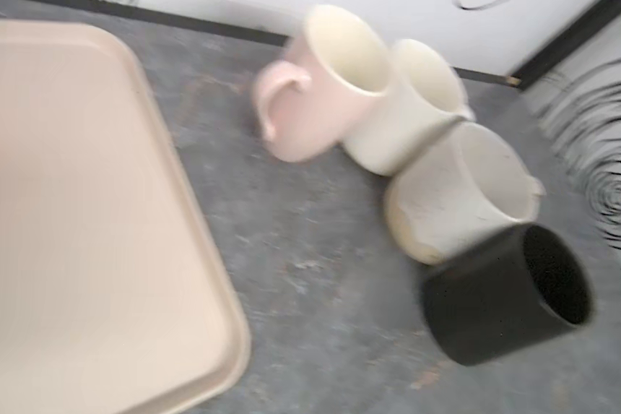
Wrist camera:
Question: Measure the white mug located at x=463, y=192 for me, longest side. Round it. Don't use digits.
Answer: twelve centimetres

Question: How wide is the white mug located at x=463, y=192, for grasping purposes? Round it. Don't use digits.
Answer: eight centimetres

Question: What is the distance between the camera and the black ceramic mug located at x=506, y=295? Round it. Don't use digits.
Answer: thirty-five centimetres

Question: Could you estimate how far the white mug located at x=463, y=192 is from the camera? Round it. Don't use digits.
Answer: thirty-seven centimetres

